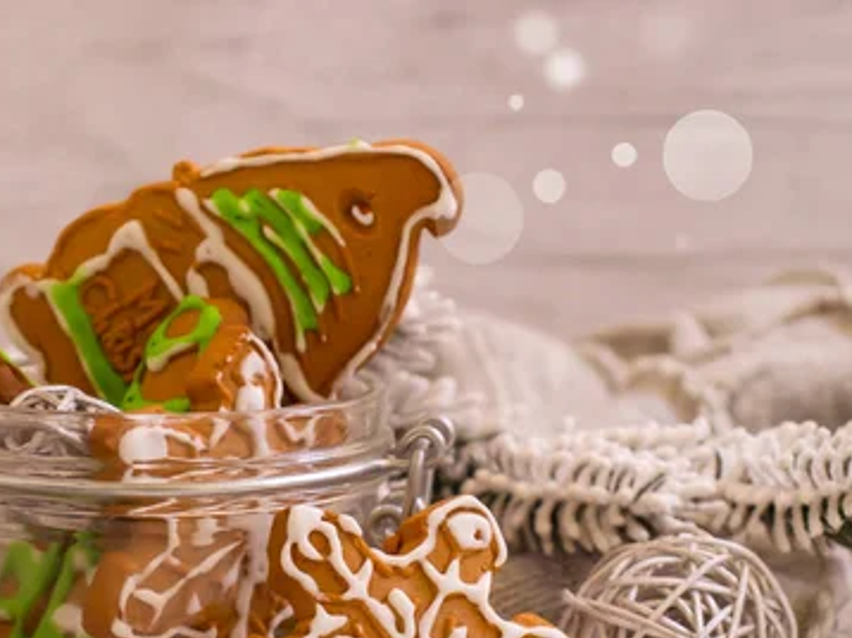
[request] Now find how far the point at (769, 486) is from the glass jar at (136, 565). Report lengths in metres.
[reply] Roughly 0.143 m
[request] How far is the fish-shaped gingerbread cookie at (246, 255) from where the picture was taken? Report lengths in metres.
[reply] Roughly 0.472 m
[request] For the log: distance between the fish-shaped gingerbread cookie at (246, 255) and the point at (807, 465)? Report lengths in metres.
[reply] Roughly 0.131 m
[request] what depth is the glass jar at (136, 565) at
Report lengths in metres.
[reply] Roughly 0.435 m
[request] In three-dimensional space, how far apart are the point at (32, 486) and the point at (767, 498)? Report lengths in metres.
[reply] Roughly 0.160 m
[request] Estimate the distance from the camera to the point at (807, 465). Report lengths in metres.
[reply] Roughly 0.479 m
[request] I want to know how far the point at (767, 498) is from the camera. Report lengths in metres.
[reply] Roughly 0.477 m
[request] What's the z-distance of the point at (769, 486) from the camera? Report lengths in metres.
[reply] Roughly 0.479 m
